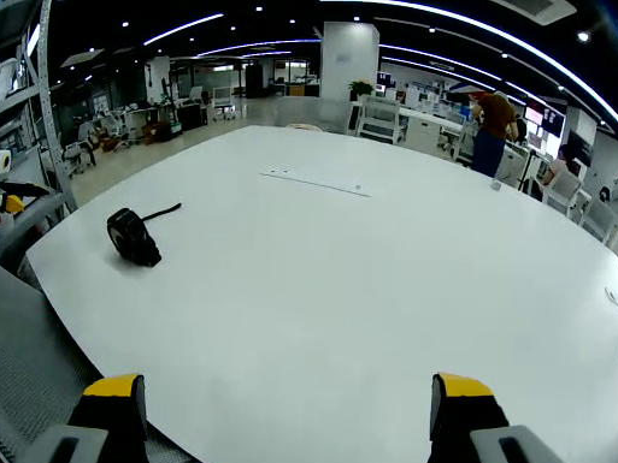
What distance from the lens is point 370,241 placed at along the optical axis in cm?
44.4

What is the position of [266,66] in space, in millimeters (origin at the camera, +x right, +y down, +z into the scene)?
(-969, -4256, 5473)

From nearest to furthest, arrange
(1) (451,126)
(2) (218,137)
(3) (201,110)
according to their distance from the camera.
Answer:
1. (2) (218,137)
2. (1) (451,126)
3. (3) (201,110)

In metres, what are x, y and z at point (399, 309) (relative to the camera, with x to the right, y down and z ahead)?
(0.124, 0.103, 0.319)

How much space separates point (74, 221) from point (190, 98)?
5.514 m

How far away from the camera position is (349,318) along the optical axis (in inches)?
12.03

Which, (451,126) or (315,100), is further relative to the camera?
(451,126)

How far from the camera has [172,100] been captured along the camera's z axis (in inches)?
165.12

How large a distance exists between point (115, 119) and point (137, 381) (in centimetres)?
578.2

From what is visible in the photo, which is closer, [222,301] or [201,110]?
[222,301]

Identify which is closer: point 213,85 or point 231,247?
point 231,247

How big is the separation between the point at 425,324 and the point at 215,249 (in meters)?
0.340

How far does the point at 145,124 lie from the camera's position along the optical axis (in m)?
4.043

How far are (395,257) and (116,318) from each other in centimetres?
44.3

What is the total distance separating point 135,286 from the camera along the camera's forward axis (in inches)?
12.41

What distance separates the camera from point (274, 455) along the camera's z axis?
6.39 inches

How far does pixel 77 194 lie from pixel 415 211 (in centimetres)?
370.4

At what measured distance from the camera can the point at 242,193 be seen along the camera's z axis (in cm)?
57.1

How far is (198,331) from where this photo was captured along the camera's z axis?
0.269 m

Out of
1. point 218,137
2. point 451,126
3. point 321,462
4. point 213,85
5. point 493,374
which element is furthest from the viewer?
point 213,85

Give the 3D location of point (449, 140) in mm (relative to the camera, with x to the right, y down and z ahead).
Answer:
(1899, -1269, 2908)

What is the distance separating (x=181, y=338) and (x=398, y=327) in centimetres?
27.1

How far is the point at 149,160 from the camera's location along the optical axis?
3.052 meters
